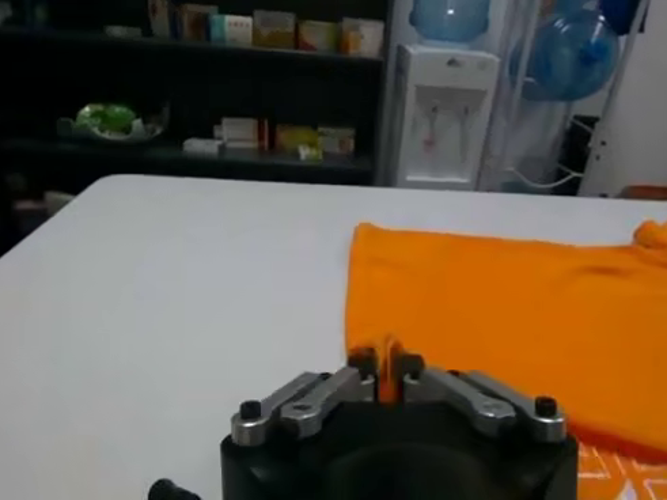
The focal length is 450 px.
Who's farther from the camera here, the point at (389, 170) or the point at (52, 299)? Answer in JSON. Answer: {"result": "point at (389, 170)"}
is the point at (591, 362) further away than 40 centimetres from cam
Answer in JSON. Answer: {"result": false}
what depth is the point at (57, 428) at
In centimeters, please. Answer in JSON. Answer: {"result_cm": 26.0}
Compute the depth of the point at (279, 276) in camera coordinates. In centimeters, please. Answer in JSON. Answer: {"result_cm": 40.4}
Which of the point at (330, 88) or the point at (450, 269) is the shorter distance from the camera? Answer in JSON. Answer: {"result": "point at (450, 269)"}
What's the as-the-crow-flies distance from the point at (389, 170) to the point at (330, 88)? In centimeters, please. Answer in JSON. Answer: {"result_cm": 41.4}
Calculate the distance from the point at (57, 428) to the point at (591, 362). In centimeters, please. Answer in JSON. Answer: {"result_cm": 35.2}
